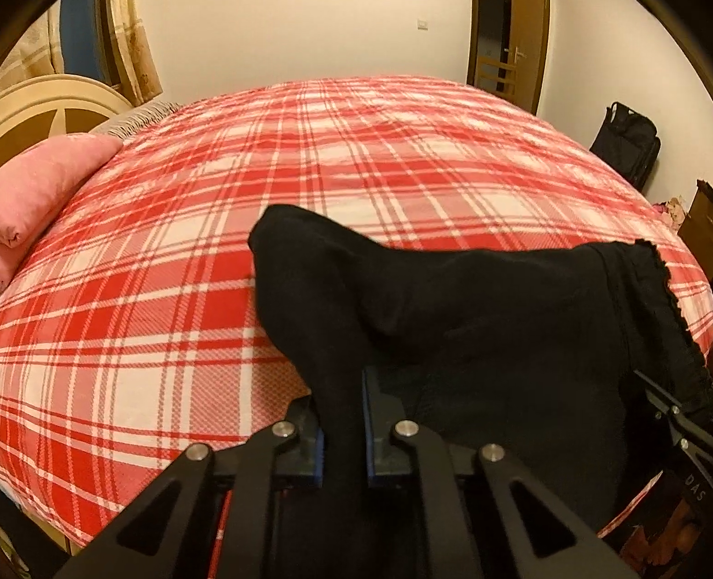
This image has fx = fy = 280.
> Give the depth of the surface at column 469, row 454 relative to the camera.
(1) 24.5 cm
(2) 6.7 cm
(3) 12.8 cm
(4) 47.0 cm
(2) 6.7 cm
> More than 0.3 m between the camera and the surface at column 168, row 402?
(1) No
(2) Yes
(1) No
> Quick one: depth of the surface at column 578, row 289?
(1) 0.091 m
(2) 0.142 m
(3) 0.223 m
(2) 0.142 m
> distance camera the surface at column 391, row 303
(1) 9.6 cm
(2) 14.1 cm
(2) 14.1 cm
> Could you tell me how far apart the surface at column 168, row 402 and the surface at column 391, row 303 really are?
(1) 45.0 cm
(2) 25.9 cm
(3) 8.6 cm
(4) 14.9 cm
(4) 14.9 cm
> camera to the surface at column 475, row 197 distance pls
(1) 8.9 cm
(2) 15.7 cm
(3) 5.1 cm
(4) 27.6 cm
(4) 27.6 cm
